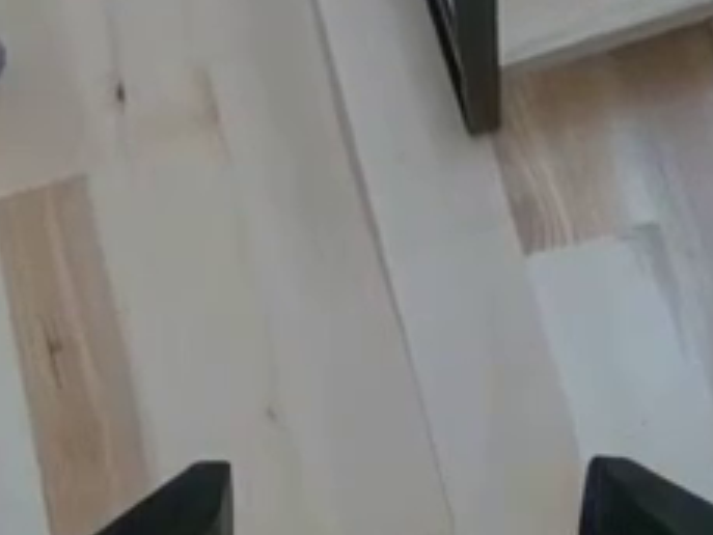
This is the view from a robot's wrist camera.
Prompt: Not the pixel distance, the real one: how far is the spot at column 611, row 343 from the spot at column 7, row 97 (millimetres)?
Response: 232

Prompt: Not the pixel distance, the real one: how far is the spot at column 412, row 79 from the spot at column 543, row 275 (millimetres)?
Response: 81

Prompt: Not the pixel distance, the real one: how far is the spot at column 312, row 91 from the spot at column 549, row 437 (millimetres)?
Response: 142

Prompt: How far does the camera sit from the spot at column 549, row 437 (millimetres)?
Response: 319

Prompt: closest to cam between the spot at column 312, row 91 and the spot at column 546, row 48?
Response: spot at column 546, row 48

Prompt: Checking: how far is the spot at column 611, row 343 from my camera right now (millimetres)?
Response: 322

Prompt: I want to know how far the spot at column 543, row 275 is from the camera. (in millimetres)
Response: 330

